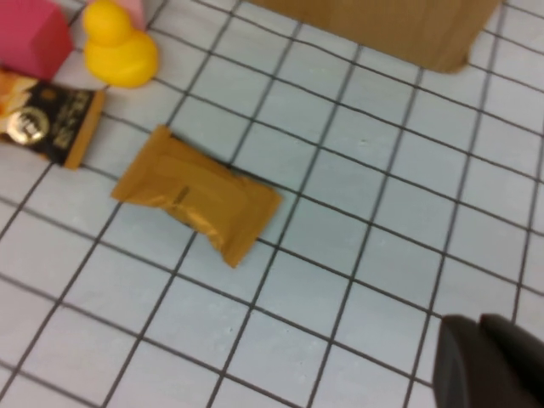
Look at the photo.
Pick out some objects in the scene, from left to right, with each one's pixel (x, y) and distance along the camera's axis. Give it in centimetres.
- pink block: [36, 41]; 31.6 cm
- gold snack wrapper: [58, 123]; 31.1 cm
- yellow rubber duck: [119, 54]; 32.9 cm
- gold snack wrapper: [168, 174]; 30.2 cm
- brown cardboard box: [437, 35]; 35.2 cm

